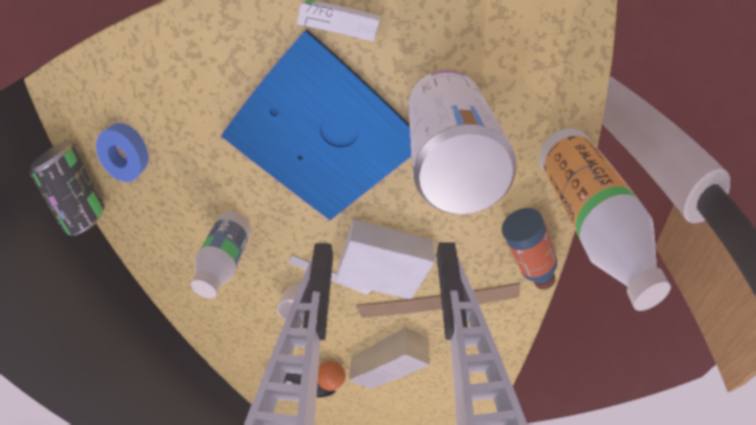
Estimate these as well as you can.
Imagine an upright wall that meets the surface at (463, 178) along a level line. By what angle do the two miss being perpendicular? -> 0°
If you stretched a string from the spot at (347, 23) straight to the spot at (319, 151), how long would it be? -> 5 inches
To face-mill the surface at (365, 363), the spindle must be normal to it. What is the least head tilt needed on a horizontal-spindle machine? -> 0°
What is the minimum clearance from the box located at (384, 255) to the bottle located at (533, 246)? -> 3 inches
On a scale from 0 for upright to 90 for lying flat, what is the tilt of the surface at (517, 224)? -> 0°
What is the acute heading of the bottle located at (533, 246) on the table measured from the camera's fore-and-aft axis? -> 37°
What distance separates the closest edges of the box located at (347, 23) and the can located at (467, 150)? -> 2 inches
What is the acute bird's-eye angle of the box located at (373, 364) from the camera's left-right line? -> 50°
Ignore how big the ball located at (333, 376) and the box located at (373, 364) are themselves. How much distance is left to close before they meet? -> 1 inch
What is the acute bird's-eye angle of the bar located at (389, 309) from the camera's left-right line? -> 14°
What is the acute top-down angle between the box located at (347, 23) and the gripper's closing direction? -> 16°
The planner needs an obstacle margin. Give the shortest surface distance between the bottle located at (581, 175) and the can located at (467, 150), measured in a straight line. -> 3 inches
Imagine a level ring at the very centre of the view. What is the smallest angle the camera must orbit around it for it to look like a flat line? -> 51°
